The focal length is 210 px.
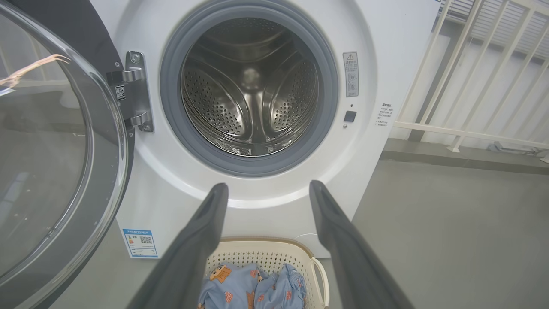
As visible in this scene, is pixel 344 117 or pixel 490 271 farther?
pixel 490 271

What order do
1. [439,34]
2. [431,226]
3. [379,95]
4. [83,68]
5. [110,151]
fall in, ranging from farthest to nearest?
[439,34], [431,226], [379,95], [110,151], [83,68]

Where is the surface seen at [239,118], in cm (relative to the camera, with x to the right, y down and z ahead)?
(-13.3, -17.0, 76.4)

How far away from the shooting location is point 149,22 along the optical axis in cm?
32.2

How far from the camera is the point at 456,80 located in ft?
4.539

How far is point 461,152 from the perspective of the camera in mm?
1544

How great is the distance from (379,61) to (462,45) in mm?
1432

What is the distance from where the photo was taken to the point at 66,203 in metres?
0.259

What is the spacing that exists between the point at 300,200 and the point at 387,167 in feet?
3.464

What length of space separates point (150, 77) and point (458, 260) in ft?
3.568

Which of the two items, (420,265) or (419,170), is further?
(419,170)

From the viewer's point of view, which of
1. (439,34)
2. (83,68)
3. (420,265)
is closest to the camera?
(83,68)

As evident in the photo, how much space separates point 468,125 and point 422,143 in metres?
0.314

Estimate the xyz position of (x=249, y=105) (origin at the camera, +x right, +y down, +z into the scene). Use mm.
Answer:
(-94, -211, 745)

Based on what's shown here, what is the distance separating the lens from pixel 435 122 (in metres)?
1.566

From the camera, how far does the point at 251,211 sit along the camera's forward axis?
0.516m

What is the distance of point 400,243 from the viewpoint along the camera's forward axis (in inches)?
30.86

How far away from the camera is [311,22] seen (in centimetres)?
34.9

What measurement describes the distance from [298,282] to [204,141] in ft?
1.345

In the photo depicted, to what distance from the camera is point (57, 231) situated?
247 millimetres

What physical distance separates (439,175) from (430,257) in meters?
0.826

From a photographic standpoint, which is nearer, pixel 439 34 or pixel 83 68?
pixel 83 68

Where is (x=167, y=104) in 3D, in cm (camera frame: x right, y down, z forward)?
(-20.0, -11.3, 38.6)
